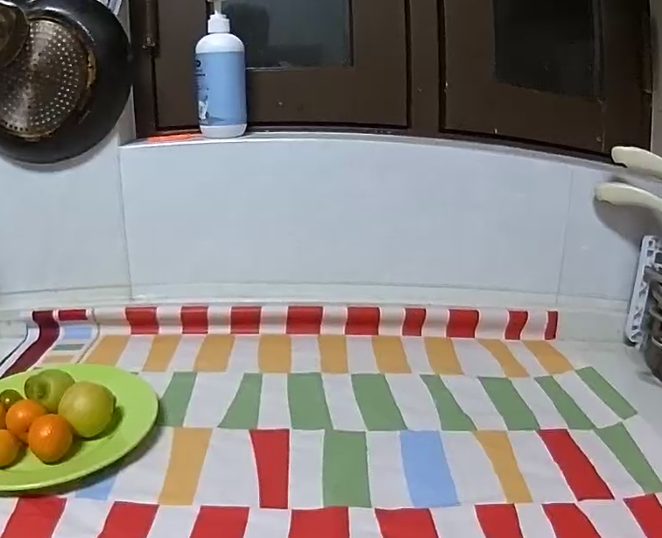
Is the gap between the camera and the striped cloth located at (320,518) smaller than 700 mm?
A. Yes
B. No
A.
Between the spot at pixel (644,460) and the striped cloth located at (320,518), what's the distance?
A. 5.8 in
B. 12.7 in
B.
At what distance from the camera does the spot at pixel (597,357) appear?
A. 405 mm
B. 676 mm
B.
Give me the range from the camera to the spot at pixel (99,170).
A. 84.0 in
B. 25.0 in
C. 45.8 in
B.
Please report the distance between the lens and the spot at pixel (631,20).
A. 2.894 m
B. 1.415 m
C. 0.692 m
C.
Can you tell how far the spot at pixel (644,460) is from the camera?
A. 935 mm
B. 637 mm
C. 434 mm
C.
